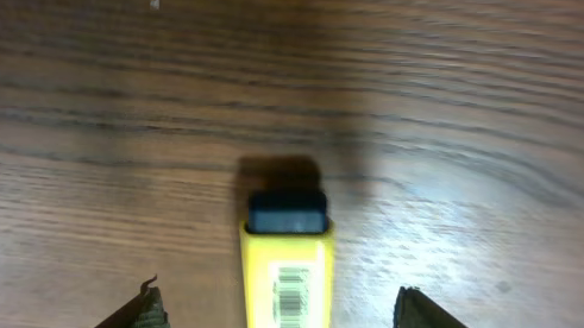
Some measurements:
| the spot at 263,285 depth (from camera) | 10.4 centimetres. |
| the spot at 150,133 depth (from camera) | 10.5 centimetres. |
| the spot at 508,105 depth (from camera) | 10.1 centimetres. |
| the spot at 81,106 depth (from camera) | 10.2 centimetres. |
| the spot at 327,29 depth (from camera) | 9.3 centimetres. |
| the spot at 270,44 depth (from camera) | 9.5 centimetres. |
